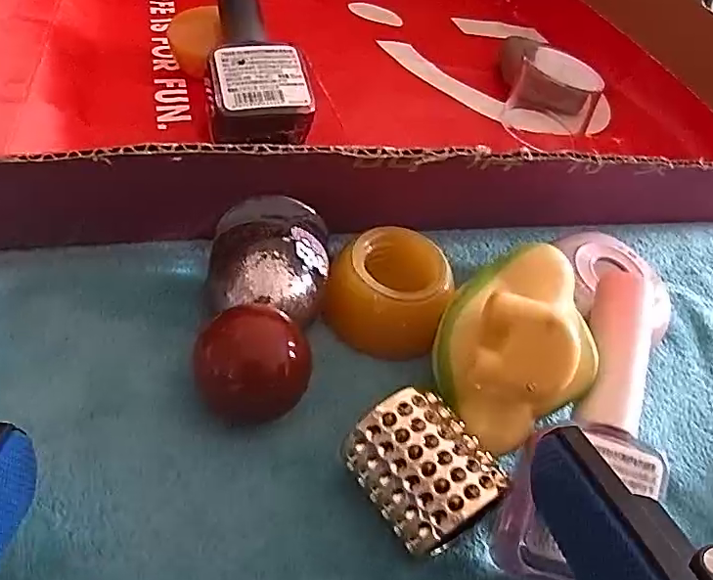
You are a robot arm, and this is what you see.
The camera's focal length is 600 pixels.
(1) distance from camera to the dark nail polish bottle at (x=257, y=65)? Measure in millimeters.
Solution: 190 millimeters
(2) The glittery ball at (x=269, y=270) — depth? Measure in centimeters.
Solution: 13.7 centimeters
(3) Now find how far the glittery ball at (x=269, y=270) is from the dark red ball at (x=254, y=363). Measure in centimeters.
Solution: 2.5 centimeters
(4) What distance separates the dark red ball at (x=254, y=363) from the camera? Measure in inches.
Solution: 4.8 inches
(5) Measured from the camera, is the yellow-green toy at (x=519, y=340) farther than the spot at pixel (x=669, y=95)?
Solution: no
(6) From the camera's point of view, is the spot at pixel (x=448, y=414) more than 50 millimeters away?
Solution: yes
